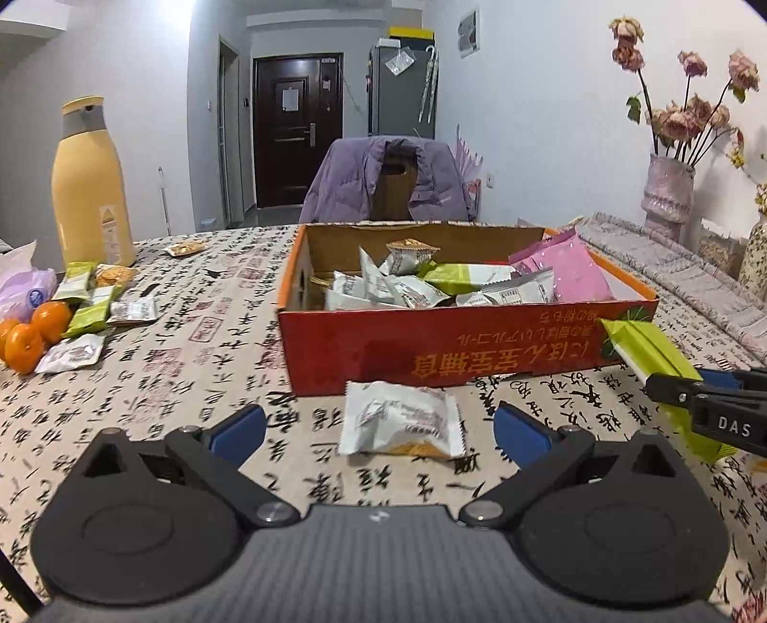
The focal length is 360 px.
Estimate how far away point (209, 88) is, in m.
2.428
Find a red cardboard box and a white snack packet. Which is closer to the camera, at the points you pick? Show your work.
Red cardboard box: pixel (440, 347), depth: about 24.3 cm
White snack packet: pixel (387, 418), depth: about 19.9 cm
Depths: 19.9 < 24.3
Closer: white snack packet
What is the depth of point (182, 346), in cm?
30.2
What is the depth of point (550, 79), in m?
1.129
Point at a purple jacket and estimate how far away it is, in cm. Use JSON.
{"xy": [339, 195], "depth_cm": 117.7}
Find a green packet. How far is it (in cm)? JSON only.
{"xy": [73, 288], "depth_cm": 31.5}
